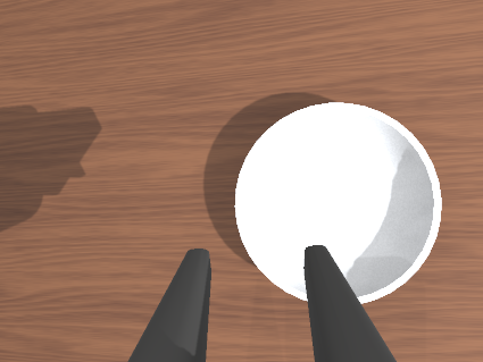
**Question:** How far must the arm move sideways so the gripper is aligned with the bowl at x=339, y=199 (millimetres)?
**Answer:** Probably 41 mm right.

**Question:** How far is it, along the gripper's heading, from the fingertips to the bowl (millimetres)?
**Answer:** Approx. 91 mm.

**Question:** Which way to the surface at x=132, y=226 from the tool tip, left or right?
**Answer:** Easy: left.

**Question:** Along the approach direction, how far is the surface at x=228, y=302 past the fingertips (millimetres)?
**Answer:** I'd say 70 mm.

